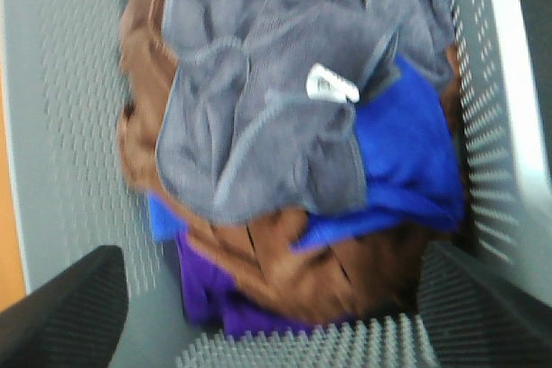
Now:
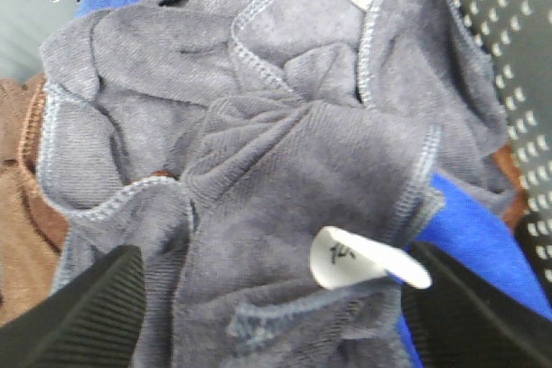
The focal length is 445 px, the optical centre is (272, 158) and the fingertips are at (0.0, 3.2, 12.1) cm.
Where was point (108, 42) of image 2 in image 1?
out of view
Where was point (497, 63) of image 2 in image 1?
out of view
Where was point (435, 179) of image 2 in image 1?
[398, 60]
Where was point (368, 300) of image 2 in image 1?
[336, 113]
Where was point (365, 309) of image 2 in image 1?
[334, 118]
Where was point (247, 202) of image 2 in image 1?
[280, 58]
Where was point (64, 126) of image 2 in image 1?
[177, 2]
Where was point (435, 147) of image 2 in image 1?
[390, 36]
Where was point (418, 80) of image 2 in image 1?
out of view
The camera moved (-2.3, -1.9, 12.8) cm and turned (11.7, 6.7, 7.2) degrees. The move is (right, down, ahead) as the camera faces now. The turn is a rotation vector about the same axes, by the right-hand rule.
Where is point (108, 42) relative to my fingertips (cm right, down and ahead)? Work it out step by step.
Same point in image 1: out of view, so can't triangulate
Depth by eye ≈ 21.1 cm
Right of the camera = (x - centre x) × depth / focal length = (108 - 272) × 21.1 / 445 = -7.8 cm
Down from the camera = (y - centre y) × depth / focal length = (42 - 158) × 21.1 / 445 = -5.5 cm
From the fingertips = (right, down, depth) - fingertips = (-7.8, -5.5, 21.1) - (0.0, 3.2, 12.1) = (-7.8, -8.7, 9.0) cm
Is that point where the fingertips would close? no
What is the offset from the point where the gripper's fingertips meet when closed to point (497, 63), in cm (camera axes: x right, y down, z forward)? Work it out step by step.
Same point in image 1: out of view, so can't triangulate
Depth by eye ≈ 18.3 cm
Right of the camera = (x - centre x) × depth / focal length = (497 - 272) × 18.3 / 445 = 9.3 cm
Down from the camera = (y - centre y) × depth / focal length = (63 - 158) × 18.3 / 445 = -3.9 cm
From the fingertips = (right, down, depth) - fingertips = (9.3, -3.9, 18.3) - (0.0, 3.2, 12.1) = (9.3, -7.1, 6.2) cm
Is that point where the fingertips would close? no
